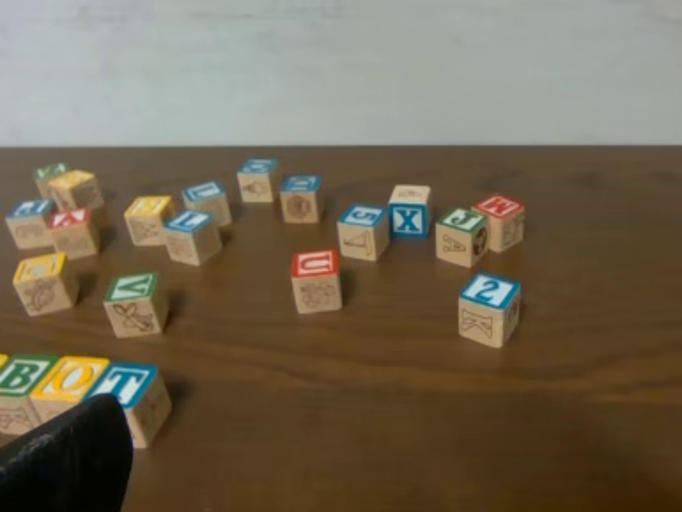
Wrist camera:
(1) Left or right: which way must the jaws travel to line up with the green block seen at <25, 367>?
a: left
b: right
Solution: a: left
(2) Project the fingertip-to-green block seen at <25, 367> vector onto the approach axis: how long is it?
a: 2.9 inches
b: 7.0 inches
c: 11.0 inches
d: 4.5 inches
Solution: b: 7.0 inches
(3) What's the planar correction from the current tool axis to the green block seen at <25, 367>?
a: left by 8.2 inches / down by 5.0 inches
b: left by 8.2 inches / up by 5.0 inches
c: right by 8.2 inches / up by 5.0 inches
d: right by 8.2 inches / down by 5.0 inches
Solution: a: left by 8.2 inches / down by 5.0 inches
